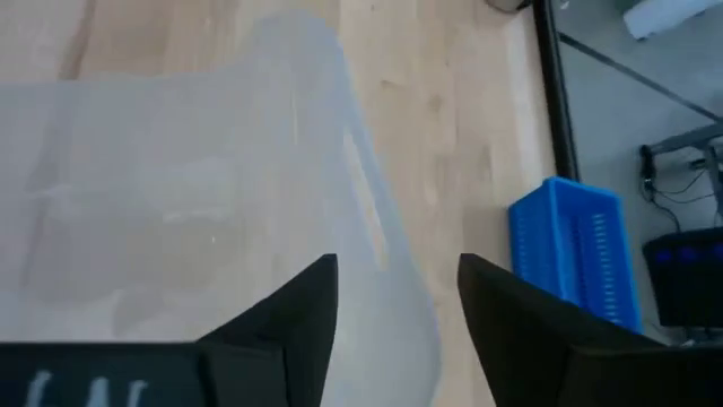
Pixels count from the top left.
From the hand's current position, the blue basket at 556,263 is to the right.
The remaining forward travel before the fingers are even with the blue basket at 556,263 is 18.9 cm.
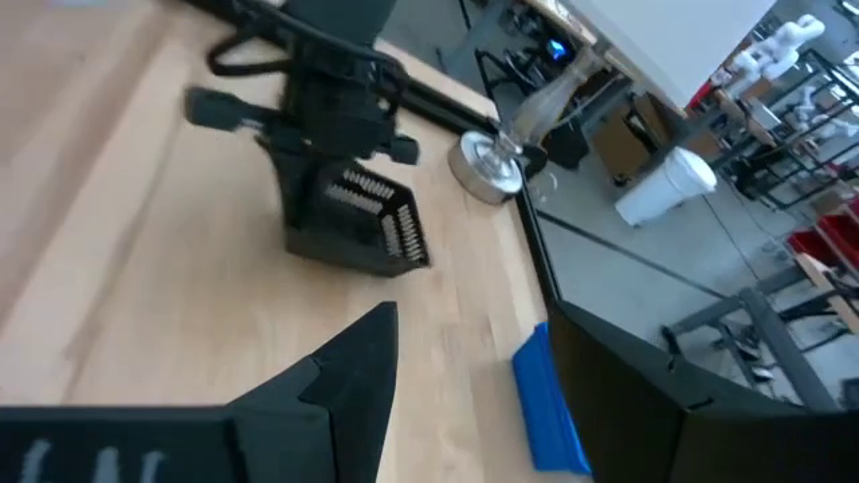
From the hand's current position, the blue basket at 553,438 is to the right.
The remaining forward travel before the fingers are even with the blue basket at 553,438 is 23.1 cm.
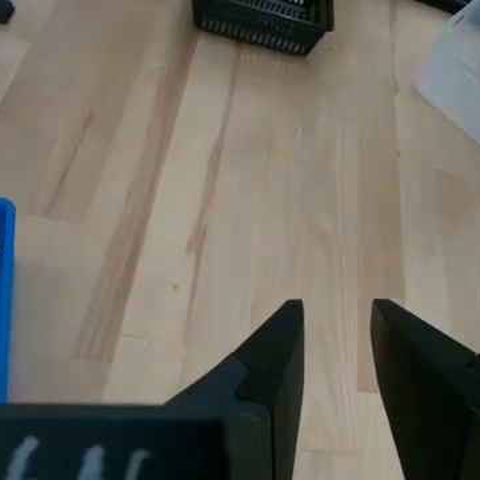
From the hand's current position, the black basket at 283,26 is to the left.
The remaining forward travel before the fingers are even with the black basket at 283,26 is 40.3 cm.
